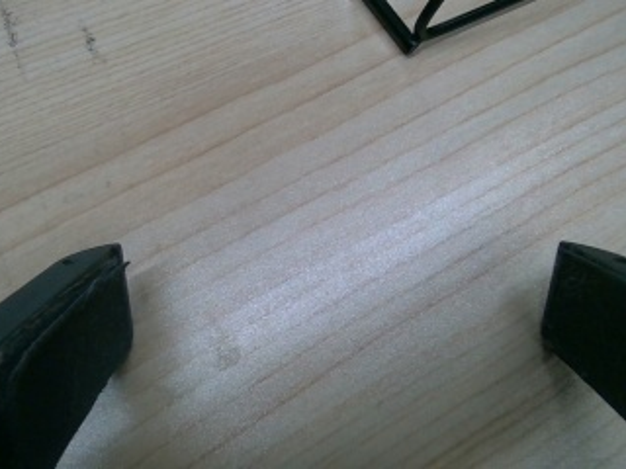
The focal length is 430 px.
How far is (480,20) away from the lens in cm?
13.2

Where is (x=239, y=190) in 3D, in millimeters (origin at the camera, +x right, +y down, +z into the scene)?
(-19, -11, 111)

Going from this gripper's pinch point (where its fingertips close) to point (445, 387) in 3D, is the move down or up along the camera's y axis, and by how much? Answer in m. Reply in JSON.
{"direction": "down", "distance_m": 0.027}

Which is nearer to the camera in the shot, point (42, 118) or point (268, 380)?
point (268, 380)

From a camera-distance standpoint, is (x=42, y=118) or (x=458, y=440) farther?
(x=42, y=118)

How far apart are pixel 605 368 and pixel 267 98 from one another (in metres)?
0.099

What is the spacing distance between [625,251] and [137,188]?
125 millimetres

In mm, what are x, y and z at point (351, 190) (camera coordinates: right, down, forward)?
(10, -11, 112)

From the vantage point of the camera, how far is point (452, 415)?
94 mm

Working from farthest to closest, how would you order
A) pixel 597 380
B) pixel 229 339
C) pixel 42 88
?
1. pixel 42 88
2. pixel 229 339
3. pixel 597 380

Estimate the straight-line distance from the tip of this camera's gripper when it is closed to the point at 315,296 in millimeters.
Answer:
14

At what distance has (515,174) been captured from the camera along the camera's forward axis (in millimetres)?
115

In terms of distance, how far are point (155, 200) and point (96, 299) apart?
0.043 meters

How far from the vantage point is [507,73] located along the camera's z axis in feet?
0.413

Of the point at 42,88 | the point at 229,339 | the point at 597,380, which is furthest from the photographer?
the point at 42,88

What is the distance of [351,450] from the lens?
0.299ft

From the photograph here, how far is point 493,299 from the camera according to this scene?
0.103 m

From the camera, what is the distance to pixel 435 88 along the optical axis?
12.3cm

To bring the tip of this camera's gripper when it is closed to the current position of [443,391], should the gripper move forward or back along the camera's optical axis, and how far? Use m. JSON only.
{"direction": "back", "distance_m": 0.018}

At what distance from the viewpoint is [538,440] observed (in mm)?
93

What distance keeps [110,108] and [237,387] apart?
0.278ft

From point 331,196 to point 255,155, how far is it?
0.024 metres

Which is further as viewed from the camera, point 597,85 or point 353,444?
point 597,85

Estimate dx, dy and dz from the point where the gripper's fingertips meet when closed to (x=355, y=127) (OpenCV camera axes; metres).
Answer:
(0.008, -0.037, 0.004)

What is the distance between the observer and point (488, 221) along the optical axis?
0.110 metres

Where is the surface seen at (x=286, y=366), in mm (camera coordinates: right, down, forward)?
(-6, 30, 96)

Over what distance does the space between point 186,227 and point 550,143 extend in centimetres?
10.0
